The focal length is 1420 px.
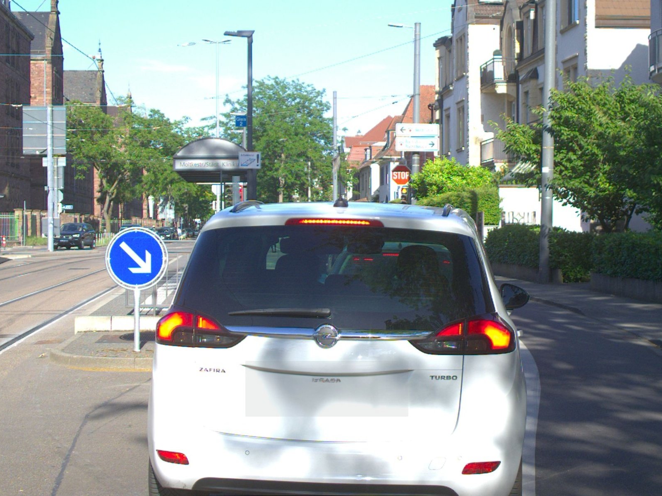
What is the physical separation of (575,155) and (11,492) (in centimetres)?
2827

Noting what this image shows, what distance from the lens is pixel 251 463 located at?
619 centimetres

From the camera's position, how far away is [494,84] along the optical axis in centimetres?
6692

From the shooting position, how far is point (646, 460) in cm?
965

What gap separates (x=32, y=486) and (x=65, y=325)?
41.3ft

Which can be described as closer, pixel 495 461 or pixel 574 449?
pixel 495 461

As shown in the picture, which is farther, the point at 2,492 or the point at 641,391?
the point at 641,391

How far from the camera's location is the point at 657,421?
11.6 m

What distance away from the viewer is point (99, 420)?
35.7 ft

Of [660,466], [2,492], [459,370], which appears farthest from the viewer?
[660,466]

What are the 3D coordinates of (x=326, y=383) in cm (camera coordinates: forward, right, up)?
(634, -2, -60)

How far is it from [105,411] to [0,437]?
4.97ft

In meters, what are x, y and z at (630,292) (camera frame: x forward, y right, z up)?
(29.15, 6.13, -0.90)

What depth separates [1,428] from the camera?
10.5 meters

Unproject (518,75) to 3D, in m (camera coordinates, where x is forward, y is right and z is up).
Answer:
(66.29, 8.75, 8.02)

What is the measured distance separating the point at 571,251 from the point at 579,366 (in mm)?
18752

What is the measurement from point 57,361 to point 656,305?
13.6 metres

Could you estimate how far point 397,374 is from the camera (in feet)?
20.4

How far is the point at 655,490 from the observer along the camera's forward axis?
28.2 feet

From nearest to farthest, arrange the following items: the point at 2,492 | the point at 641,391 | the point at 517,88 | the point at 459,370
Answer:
the point at 459,370 < the point at 2,492 < the point at 641,391 < the point at 517,88

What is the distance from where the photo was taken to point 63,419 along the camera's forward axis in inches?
434

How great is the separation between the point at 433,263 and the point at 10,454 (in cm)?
416

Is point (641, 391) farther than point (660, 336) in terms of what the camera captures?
No
